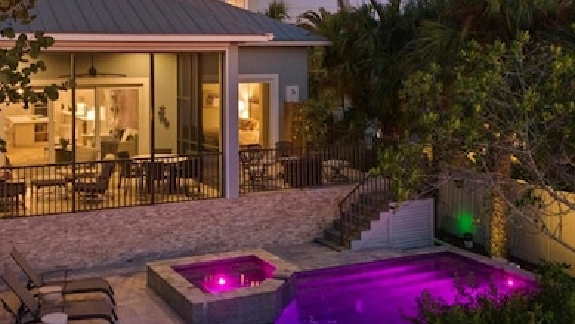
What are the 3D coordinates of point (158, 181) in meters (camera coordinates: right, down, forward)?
(-3.17, 0.48, 16.94)

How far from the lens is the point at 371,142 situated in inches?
836

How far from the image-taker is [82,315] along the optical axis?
433 inches

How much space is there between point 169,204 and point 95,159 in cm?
401

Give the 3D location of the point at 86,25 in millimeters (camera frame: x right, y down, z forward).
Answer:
(-4280, -2902, 14460)

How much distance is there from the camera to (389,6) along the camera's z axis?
72.4ft

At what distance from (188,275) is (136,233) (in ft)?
6.19

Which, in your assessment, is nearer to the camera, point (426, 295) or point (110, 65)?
point (426, 295)

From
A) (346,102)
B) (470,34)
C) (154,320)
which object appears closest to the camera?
(154,320)

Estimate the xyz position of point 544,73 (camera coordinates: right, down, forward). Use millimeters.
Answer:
(2871, -999, 8114)

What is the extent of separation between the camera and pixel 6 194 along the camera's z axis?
48.1 feet

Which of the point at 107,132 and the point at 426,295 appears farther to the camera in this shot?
the point at 107,132

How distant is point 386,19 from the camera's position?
22.0 meters

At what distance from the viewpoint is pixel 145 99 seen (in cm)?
1978

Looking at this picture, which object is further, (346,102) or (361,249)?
(346,102)

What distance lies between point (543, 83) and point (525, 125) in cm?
69

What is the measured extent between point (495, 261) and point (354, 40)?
8.62 metres

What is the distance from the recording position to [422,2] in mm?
21609

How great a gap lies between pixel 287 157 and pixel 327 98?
470cm

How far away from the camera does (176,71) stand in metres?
20.1

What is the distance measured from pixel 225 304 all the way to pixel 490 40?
8190mm

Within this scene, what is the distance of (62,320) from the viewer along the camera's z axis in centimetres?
1054

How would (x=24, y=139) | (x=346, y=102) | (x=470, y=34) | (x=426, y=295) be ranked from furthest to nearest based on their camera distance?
(x=346, y=102)
(x=24, y=139)
(x=470, y=34)
(x=426, y=295)
